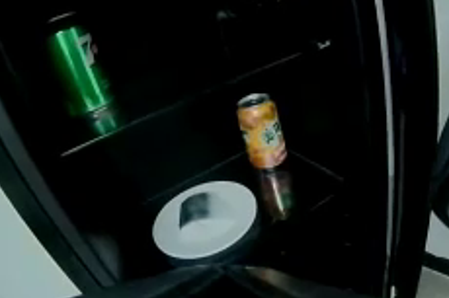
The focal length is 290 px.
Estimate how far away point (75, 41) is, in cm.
29.2
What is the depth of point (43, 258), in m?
0.51
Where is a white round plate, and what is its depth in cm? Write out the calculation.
Location: (205, 221)
Opposite edges: (153, 229), (256, 214)
Span in pixels = √((256 − 153)² + (229 − 214)²) = 104 px
Physical span ≈ 14.6 cm
Depth = focal length × physical span / span in pixels = 290 × 14.6 / 104 = 40.7 cm
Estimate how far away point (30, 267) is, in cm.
50.2
